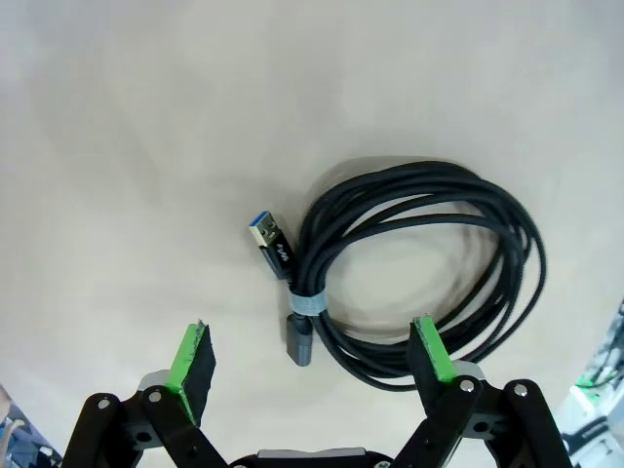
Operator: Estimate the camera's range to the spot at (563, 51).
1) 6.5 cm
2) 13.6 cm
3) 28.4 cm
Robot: 2) 13.6 cm
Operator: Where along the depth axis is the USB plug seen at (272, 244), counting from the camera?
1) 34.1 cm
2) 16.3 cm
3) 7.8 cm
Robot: 2) 16.3 cm
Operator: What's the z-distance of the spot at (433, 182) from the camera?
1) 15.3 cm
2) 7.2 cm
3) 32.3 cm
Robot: 1) 15.3 cm
